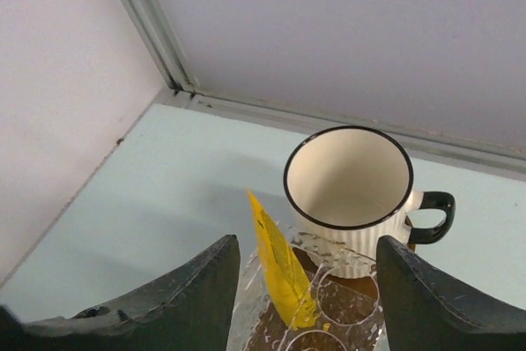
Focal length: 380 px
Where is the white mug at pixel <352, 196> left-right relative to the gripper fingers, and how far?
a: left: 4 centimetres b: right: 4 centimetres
b
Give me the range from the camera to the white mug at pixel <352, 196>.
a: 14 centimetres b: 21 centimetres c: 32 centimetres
c
